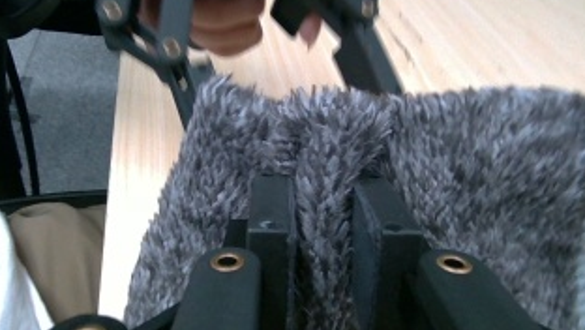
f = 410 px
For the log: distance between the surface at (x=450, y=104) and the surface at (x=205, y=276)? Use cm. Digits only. 6.9
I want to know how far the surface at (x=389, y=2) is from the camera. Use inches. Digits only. 18.1
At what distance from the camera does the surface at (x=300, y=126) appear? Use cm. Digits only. 9.1
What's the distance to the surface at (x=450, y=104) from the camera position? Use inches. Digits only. 3.9
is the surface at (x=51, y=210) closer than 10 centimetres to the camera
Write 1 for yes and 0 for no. 0
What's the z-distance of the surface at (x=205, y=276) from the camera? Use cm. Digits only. 6.6
